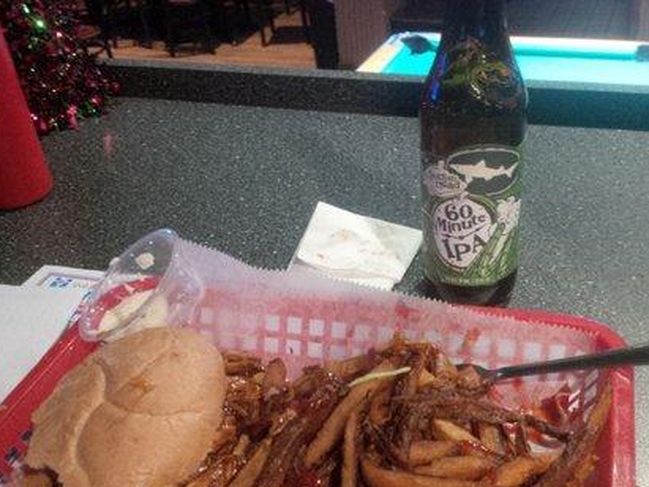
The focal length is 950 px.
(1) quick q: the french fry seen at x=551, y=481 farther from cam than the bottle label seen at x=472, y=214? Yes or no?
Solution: no
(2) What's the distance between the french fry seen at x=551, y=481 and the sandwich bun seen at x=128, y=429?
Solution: 19.1 centimeters
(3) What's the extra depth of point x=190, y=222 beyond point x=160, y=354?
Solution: 26.0 centimeters
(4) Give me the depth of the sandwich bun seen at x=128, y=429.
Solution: 43.0 centimeters
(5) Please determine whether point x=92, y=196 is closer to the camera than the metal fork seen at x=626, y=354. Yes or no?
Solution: no
